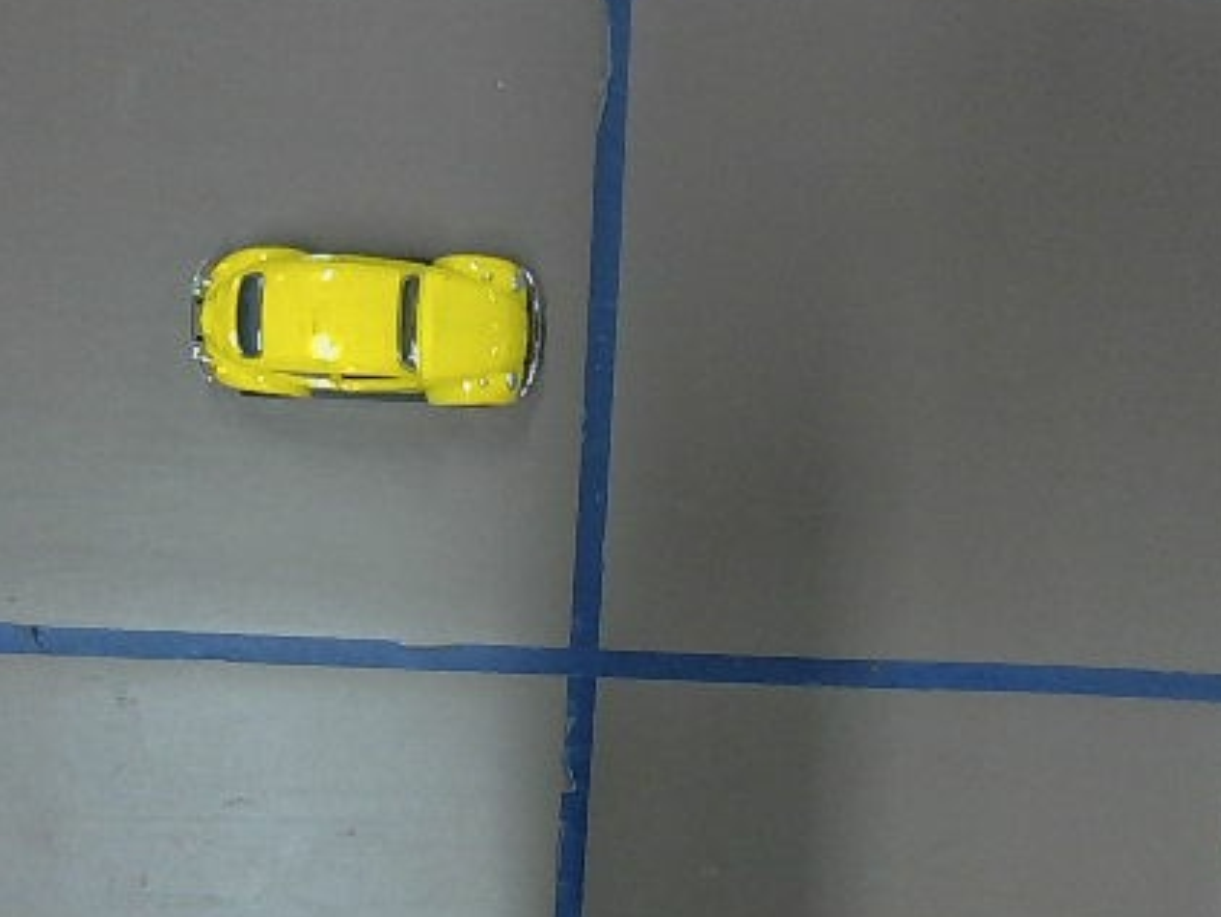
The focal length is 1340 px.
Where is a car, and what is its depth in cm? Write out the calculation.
Position in the image: (287, 319)
Edge pixels: (191, 319), (540, 333)
Size in pixels = sqrt((540 - 191)^2 + (333 - 319)^2) = 349 px
Physical size: about 11.4 cm
Depth = focal length * physical size / size in pixels = 1340 * 11.4 / 349 = 43.8 cm
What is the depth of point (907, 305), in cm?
45.2
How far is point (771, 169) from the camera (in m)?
0.446
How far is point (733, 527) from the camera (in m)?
0.464
